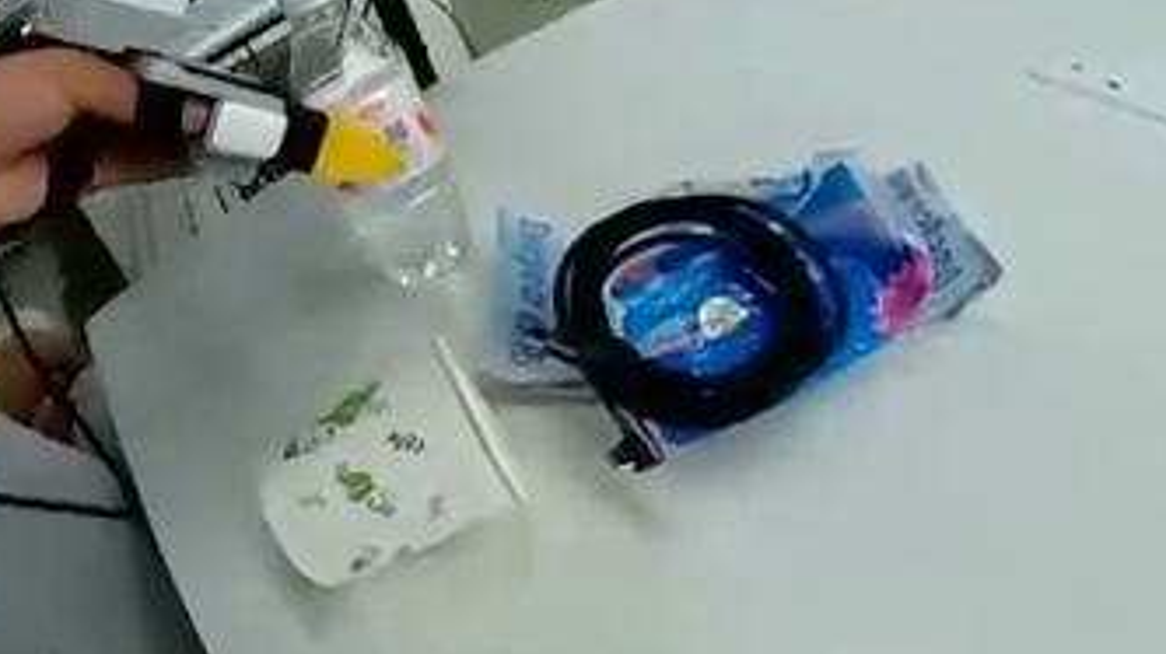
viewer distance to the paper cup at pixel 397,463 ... 23 cm
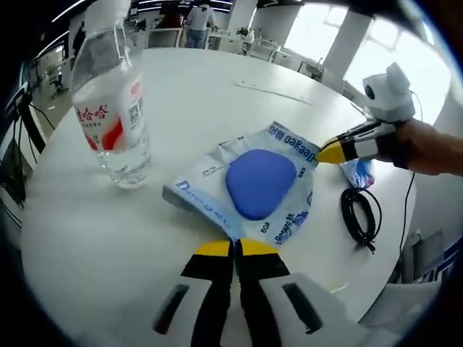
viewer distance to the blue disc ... 18 cm
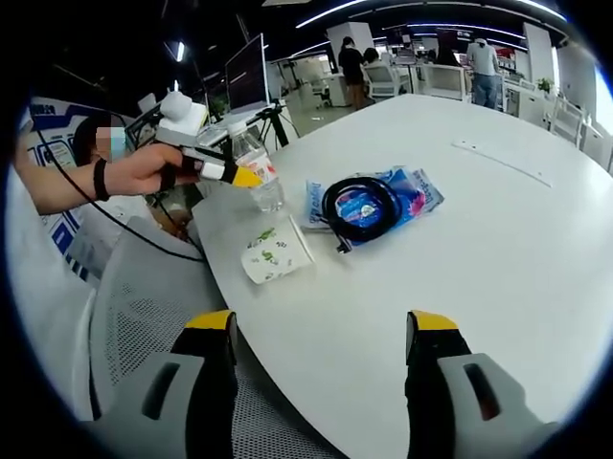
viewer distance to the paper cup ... 23 cm
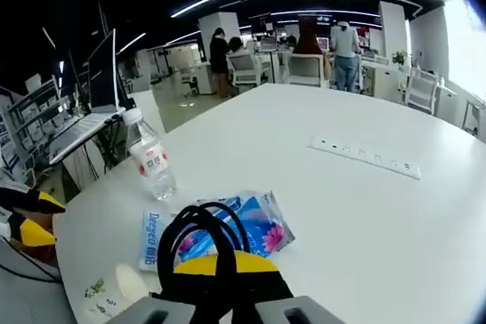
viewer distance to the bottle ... 29 cm
